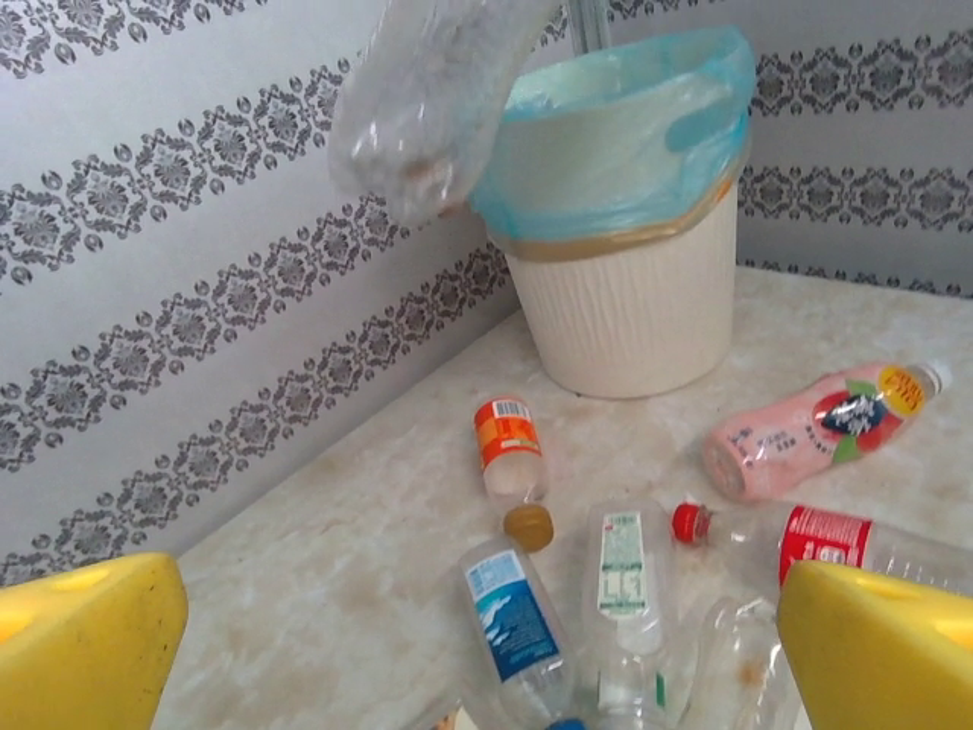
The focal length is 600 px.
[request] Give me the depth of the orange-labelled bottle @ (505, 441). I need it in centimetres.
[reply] 53.7 centimetres.
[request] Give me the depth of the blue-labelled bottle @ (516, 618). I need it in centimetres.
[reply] 39.3 centimetres.
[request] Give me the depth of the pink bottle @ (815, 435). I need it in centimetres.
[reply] 45.8 centimetres.
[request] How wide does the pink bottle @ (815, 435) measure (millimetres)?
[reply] 66 millimetres.
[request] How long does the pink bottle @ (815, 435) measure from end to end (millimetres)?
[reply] 210 millimetres.
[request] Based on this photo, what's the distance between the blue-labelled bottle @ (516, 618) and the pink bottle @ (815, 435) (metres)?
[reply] 0.269 metres.
